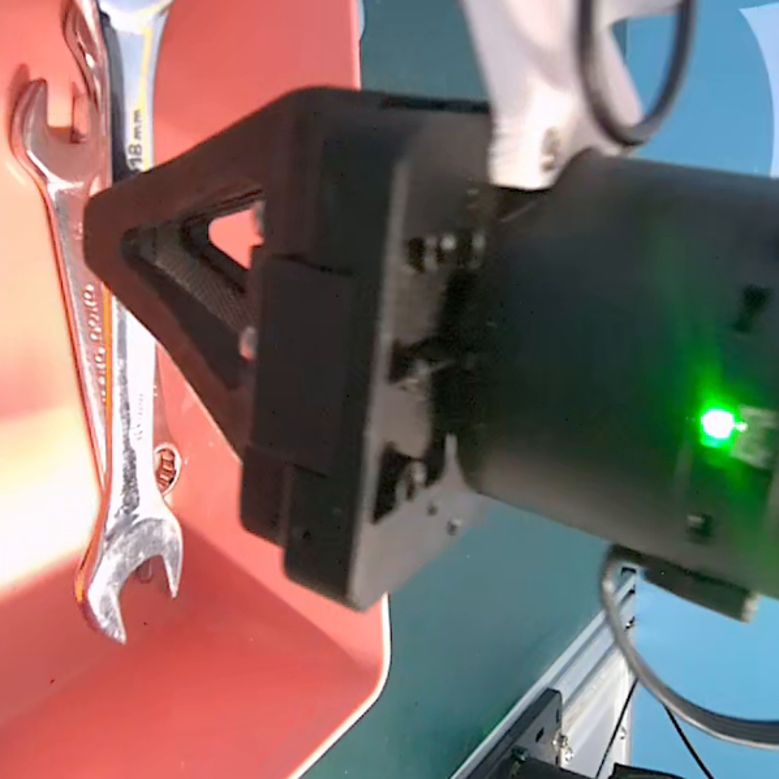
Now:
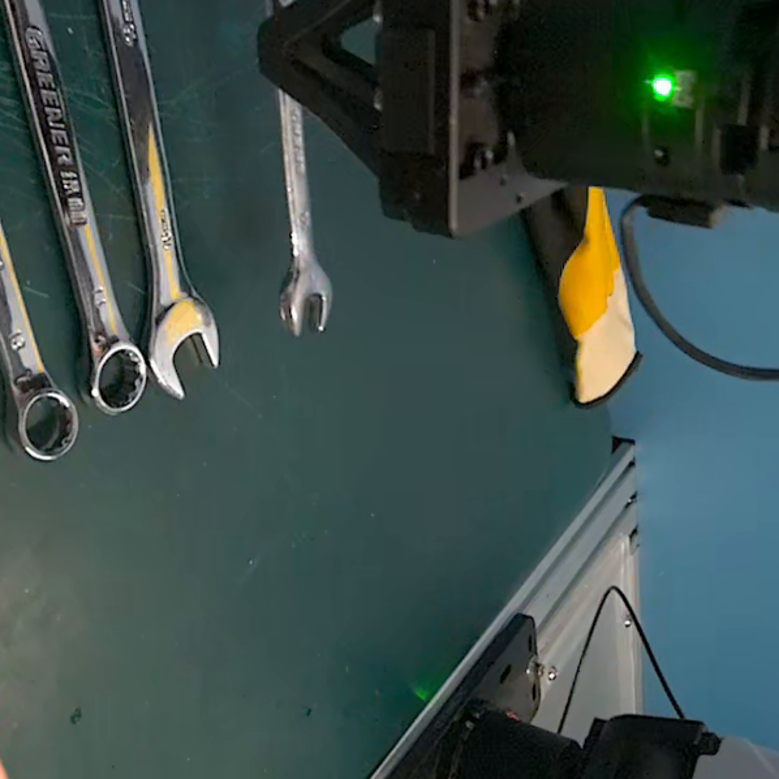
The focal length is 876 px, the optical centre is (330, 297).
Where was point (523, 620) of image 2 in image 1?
[552, 693]
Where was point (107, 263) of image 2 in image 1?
hidden
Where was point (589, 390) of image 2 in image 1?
hidden
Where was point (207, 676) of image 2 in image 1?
hidden
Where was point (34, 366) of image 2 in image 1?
hidden
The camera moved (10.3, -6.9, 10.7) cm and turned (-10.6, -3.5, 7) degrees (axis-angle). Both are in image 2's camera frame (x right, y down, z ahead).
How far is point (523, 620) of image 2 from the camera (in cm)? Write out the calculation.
Match in image 1: (552, 693)
Lens distortion: small, but non-square pixels can throw off triangulation
Depth by eye ≈ 54.7 cm
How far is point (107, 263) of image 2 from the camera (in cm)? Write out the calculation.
Match in image 1: hidden, so can't triangulate
Depth by eye ≈ 28.0 cm
